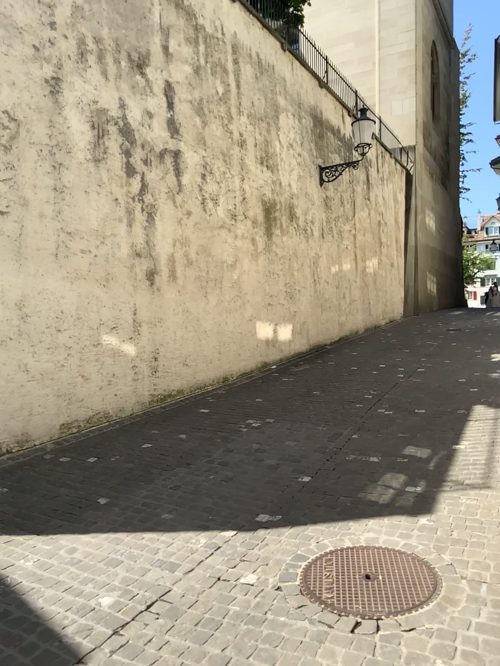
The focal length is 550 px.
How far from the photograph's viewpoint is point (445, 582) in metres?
2.85

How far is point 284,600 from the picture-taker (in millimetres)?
2764

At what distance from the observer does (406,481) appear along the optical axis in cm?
422

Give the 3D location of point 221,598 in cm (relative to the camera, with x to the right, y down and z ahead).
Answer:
(-15, 136, 281)

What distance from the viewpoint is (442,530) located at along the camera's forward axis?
3473mm

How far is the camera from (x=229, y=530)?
3654mm

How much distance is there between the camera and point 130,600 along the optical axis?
281 centimetres

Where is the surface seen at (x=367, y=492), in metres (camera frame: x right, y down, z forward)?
(0.86, 1.19, 4.11)

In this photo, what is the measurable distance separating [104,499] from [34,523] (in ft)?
1.81

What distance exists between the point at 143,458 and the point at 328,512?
1.84m

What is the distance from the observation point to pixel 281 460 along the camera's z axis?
4828mm

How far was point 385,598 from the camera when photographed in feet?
8.98

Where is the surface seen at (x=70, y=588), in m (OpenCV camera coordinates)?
(-0.95, 1.35, 2.91)

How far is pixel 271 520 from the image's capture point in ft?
12.4
